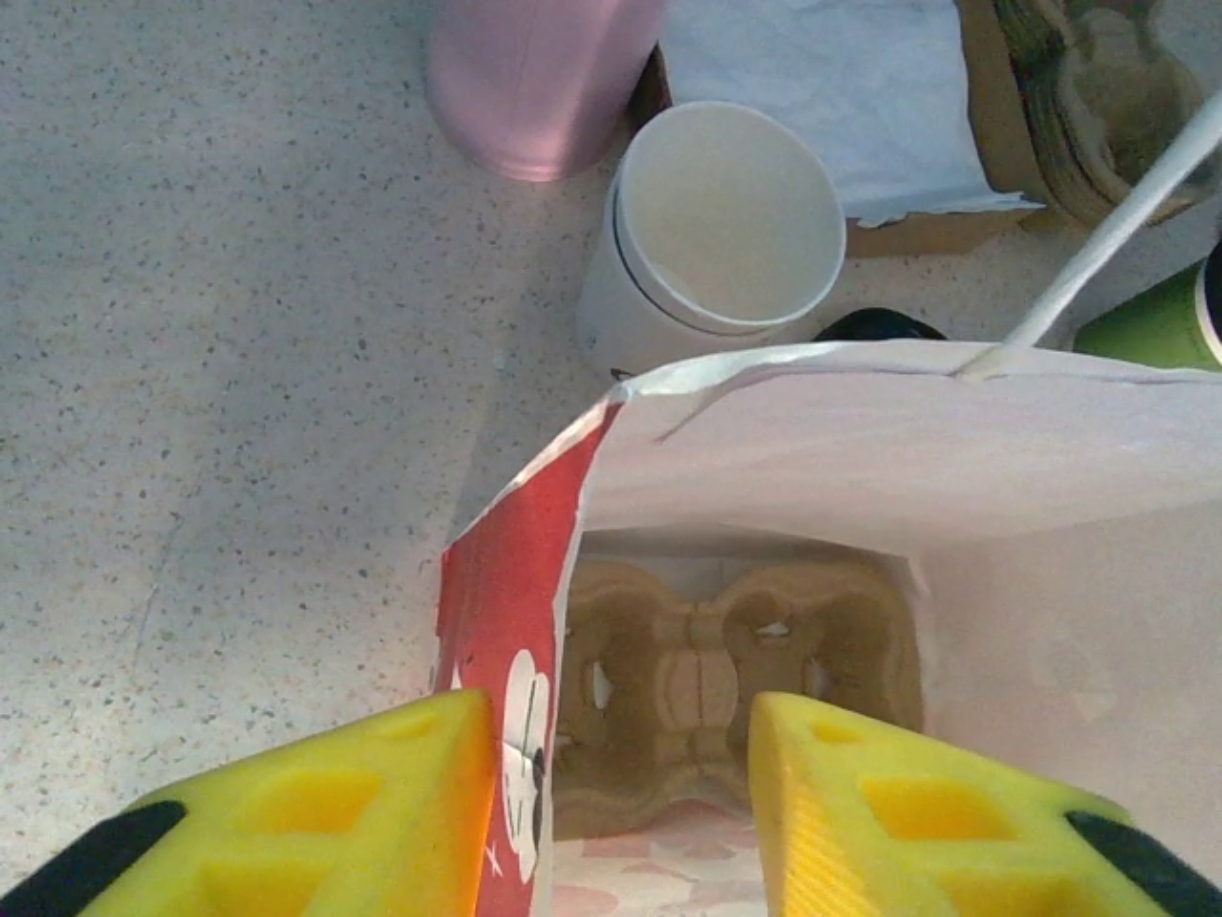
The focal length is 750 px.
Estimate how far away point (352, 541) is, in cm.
32.7
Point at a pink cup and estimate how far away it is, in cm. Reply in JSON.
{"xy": [545, 79], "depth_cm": 31.3}
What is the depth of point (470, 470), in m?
0.35
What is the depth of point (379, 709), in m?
0.32
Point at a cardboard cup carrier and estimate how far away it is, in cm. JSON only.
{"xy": [736, 671], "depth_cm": 33.0}
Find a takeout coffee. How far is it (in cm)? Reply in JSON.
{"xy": [724, 241], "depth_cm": 27.2}
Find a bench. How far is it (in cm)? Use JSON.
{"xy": [230, 383], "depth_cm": 32.6}
